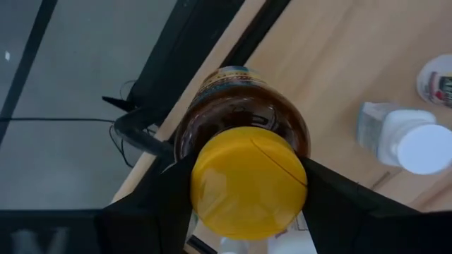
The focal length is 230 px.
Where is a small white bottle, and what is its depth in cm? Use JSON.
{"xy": [399, 132], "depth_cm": 17.4}
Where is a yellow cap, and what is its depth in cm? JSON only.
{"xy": [248, 193], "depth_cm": 8.5}
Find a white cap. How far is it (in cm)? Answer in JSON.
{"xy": [422, 149], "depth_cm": 16.3}
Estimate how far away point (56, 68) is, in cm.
116.1
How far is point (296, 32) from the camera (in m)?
0.225
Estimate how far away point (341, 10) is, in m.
0.215
